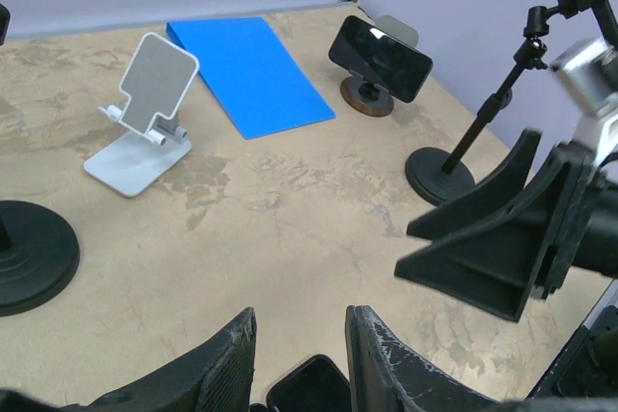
Query: To bring the white folding stand at (128, 165) to the thin dark phone at (309, 399), should the robot move it toward the left or the right side of the image?
Result: right
Query: Relative to the white folding stand at (128, 165), where is the small phone stand at (365, 95) along the camera's left/right, up/down and forward/back axes? Report lengths in centimeters.
Result: 27.6 cm right, 15.1 cm up, 21.7 cm forward
Query: Is the black phone at (365, 52) too broad to fit between fingers with a 5 cm opening? Reply YES or NO.
Result: YES
Query: For the white folding stand at (128, 165), the stationary target, which direction must the black phone at (365, 52) be moved horizontally in the image?
Result: left
Query: in the photo, does the small phone stand at (365, 95) have to go down or up to get to the thin dark phone at (309, 399)?
Result: down
Query: Does the black phone at (365, 52) need to move down or up in the image so that it reaches the thin dark phone at (309, 399)?
Result: down
Query: If the robot picked up the thin dark phone at (309, 399) and carried it to the small phone stand at (365, 95), would that object end up farther from the camera or closer to it than where it started?
Result: farther
